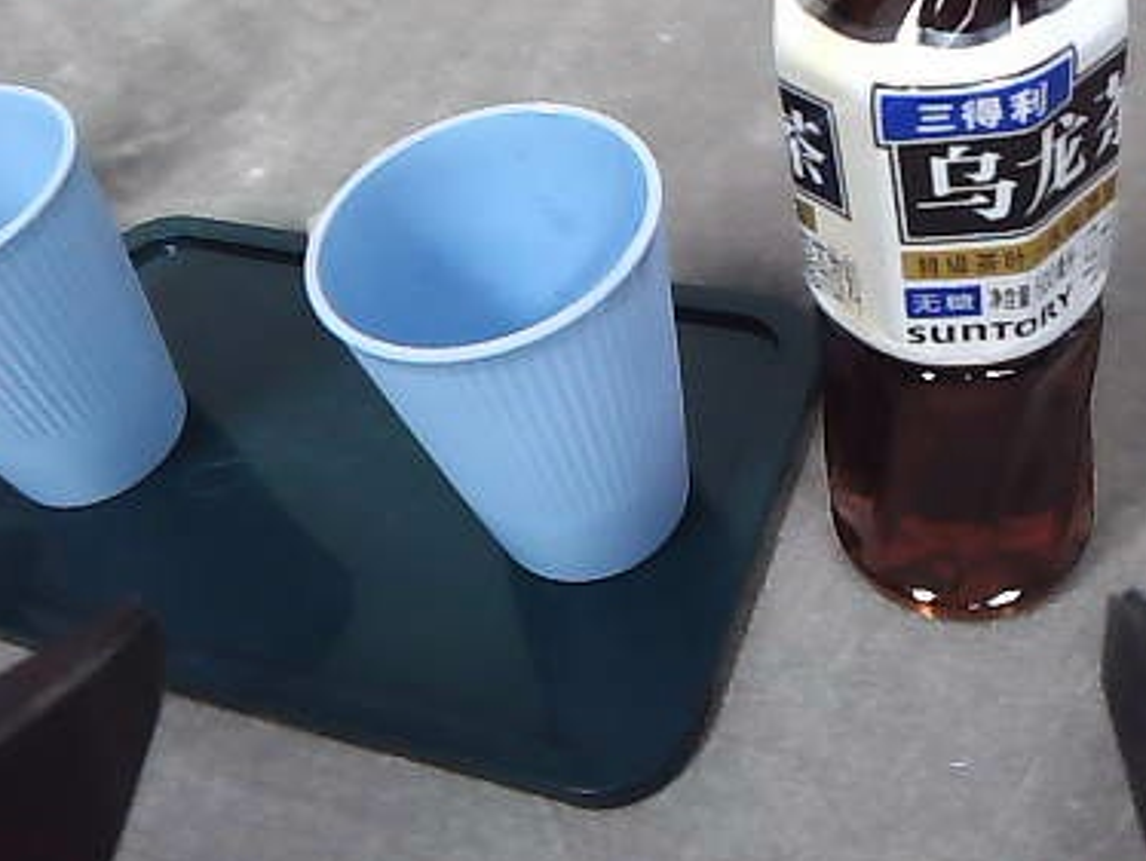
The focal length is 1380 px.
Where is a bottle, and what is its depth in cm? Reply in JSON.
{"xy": [951, 22], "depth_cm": 21.9}
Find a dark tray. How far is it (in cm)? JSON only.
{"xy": [332, 592], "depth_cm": 37.6}
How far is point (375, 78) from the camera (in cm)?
54.0
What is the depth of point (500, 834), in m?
0.325
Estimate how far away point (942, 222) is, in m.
0.240
